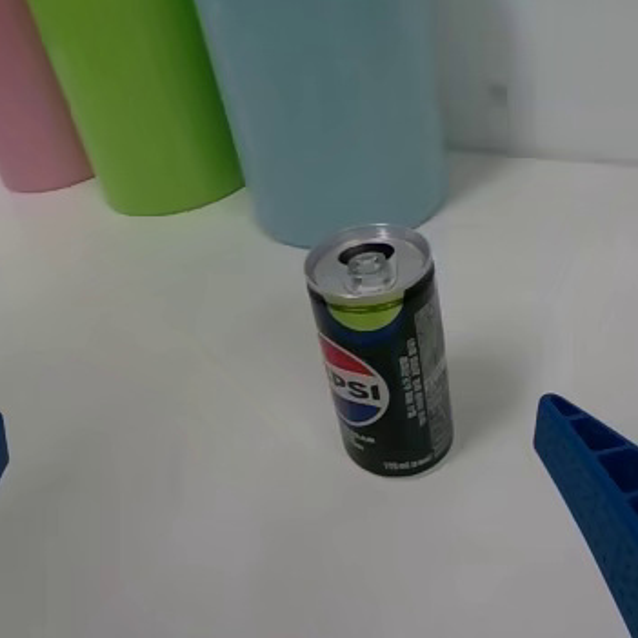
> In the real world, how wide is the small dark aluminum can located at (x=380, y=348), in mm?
roughly 51 mm
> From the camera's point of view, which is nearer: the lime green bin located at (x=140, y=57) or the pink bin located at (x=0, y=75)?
the lime green bin
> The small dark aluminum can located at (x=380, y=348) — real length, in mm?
roughly 113 mm
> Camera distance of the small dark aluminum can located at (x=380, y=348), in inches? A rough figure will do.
roughly 11 in
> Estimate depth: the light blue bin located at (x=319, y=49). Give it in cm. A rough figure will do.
roughly 42 cm
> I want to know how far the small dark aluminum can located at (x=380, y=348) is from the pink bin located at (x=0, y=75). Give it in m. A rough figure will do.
roughly 0.48 m
